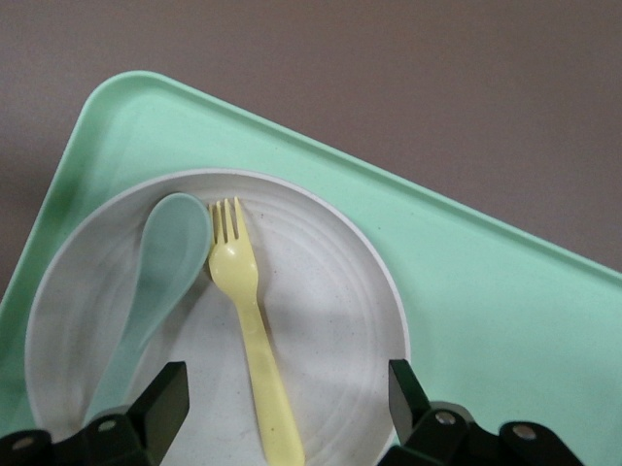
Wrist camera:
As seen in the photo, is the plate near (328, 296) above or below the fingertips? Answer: Above
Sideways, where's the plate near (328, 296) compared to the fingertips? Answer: Right by 20 millimetres
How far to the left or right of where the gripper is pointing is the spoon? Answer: Left by 61 millimetres
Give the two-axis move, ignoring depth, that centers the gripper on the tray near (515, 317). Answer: Right by 130 millimetres; up by 4 millimetres
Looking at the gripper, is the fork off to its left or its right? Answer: Left
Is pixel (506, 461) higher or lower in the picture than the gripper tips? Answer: Lower
